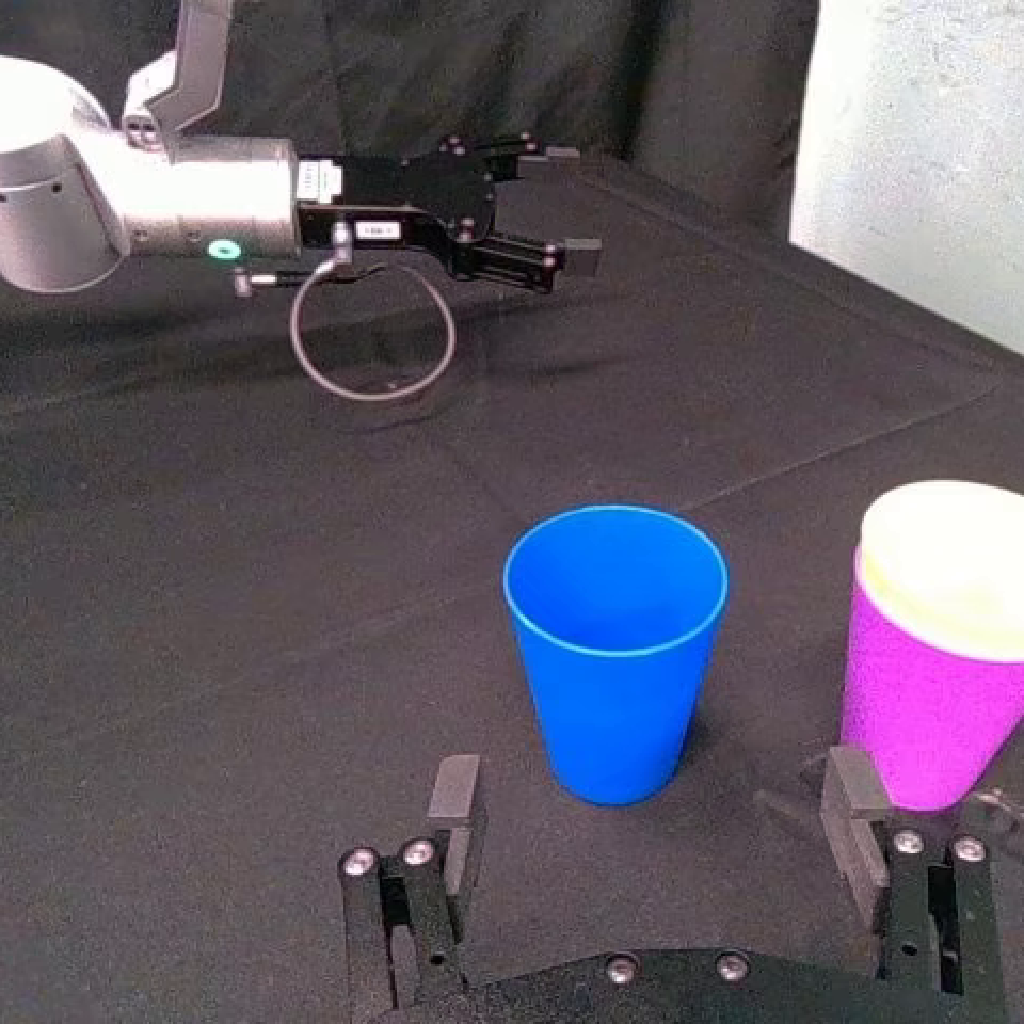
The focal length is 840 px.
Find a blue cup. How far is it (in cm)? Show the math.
Location: (615, 587)
Endpoints: (595, 506), (669, 780)
Size in pixels = √((669 - 595)² + (780 - 506)²) = 284 px
True size ≈ 9.1 cm
Distance from the camera = focal length · true size / size in pixels = 840 · 9.1 / 284 = 26.9 cm
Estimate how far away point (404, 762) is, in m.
0.29
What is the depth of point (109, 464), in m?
0.43
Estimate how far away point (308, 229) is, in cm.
41.2
